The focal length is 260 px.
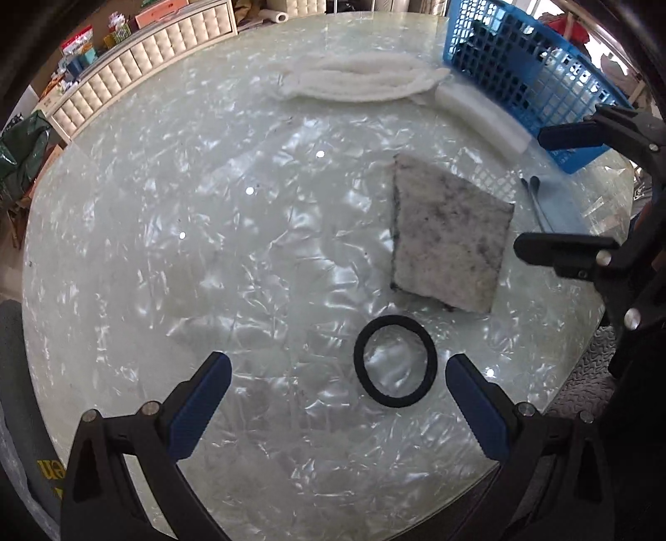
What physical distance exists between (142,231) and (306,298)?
0.458ft

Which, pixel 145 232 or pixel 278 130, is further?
pixel 278 130

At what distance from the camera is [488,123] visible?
0.152 m

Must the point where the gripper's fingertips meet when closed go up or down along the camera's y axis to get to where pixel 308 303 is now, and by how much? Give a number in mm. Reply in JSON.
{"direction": "up", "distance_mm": 21}

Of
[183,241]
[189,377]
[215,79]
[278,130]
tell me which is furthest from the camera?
[215,79]

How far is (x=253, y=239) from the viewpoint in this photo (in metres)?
0.150

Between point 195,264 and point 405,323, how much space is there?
13.4cm

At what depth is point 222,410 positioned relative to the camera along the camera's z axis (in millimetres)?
126

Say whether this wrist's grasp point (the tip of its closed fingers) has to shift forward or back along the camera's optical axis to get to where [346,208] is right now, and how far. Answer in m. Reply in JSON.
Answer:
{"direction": "forward", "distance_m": 0.025}

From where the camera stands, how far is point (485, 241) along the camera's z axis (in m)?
0.145

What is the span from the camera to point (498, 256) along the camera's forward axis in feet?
0.471

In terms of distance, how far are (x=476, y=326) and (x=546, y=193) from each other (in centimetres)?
13.3

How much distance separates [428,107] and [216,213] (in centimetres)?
20.1

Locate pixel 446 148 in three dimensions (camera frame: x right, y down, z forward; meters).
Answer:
(0.088, -0.105, 0.172)

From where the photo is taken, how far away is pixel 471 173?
0.547 ft

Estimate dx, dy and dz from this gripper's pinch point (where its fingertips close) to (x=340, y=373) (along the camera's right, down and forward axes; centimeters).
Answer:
(0.3, 1.7, 0.4)

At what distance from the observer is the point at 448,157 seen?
0.169 metres

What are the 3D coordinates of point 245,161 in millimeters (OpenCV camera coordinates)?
(-67, -86, 164)

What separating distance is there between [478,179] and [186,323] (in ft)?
0.758

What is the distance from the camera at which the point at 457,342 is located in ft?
0.455

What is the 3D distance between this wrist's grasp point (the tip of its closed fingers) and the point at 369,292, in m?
0.036

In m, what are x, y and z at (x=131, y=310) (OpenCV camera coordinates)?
(-0.146, 0.022, 0.137)

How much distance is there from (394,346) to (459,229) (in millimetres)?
82

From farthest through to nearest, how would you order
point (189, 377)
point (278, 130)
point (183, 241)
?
point (278, 130) > point (183, 241) > point (189, 377)

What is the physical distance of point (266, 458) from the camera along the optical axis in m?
0.121

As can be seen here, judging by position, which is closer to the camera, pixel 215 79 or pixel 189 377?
pixel 189 377
